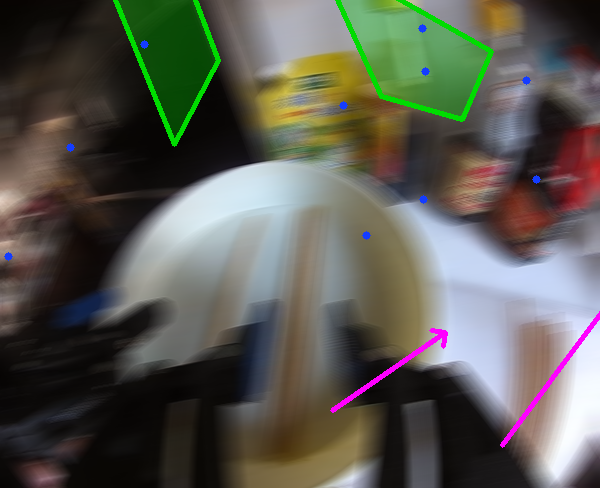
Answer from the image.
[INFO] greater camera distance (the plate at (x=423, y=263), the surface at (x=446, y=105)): The surface at (x=446, y=105)
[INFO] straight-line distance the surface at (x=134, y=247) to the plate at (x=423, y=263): 27 cm
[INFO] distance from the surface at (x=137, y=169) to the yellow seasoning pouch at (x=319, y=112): 37 cm
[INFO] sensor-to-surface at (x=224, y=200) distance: 25 cm
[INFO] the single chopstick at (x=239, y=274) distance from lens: 22 cm
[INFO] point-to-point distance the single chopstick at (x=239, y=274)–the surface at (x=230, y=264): 2 cm
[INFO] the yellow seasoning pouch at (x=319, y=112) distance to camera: 25 cm
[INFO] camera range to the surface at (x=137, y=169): 35 cm
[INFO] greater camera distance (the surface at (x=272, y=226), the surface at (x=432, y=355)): The surface at (x=272, y=226)
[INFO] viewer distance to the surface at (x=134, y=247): 20 cm
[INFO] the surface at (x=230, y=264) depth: 23 cm
